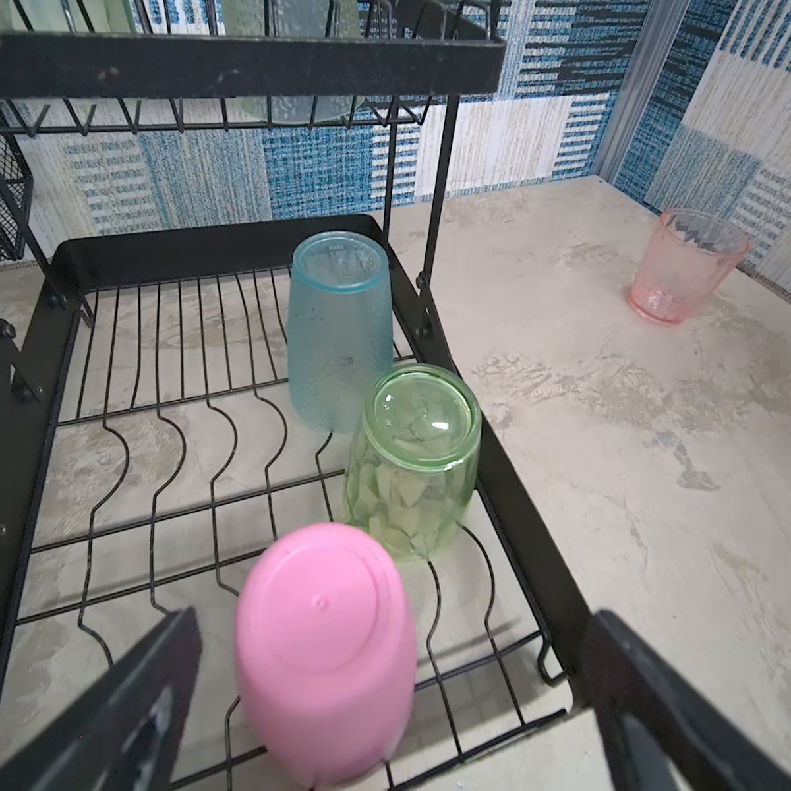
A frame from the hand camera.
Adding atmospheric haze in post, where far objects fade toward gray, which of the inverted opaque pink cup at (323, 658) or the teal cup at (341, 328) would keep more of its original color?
the inverted opaque pink cup
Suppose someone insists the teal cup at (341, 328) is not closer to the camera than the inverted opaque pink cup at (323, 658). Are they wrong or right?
right
